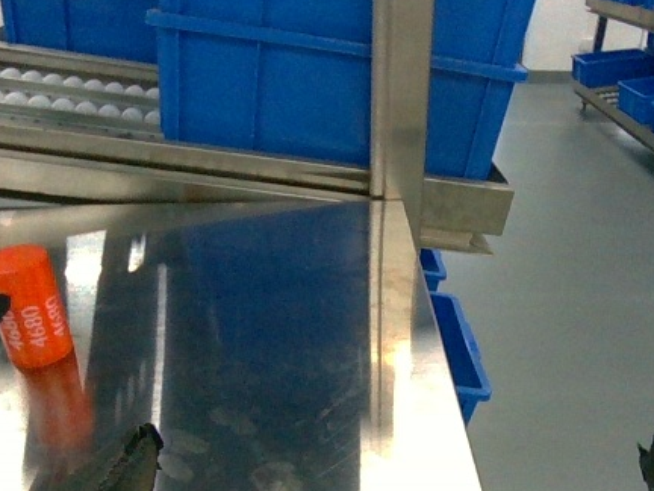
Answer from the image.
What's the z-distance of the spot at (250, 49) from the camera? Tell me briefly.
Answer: The spot at (250, 49) appears at a camera distance of 79.7cm.
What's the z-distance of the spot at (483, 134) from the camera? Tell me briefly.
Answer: The spot at (483, 134) appears at a camera distance of 82.5cm.
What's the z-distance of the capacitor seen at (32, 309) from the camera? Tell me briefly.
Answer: The capacitor seen at (32, 309) appears at a camera distance of 44.3cm.
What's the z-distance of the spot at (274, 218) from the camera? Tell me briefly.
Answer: The spot at (274, 218) appears at a camera distance of 73.7cm.
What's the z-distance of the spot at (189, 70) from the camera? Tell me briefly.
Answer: The spot at (189, 70) appears at a camera distance of 81.5cm.
